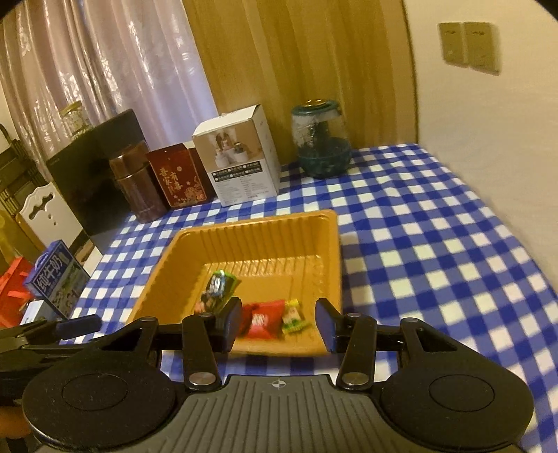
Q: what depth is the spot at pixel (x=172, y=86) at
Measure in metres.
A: 1.223
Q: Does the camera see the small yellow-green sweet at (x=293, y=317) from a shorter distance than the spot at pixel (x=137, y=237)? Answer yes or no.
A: Yes.
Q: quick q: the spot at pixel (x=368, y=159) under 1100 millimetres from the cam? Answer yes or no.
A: Yes.
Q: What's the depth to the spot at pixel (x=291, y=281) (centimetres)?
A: 37.5
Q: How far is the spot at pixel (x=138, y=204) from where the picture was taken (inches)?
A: 23.2
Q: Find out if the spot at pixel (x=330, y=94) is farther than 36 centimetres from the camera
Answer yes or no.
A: Yes.
